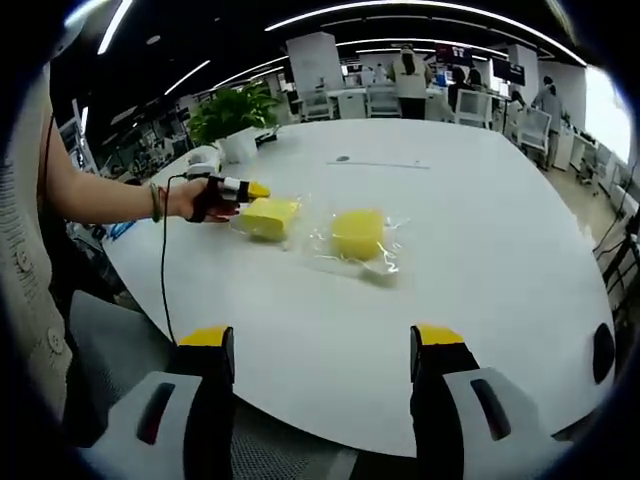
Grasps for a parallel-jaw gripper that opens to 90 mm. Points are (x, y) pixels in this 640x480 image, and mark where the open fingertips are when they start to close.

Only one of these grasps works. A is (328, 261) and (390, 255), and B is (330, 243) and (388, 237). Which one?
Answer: B

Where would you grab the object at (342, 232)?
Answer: [[330, 241], [387, 236]]

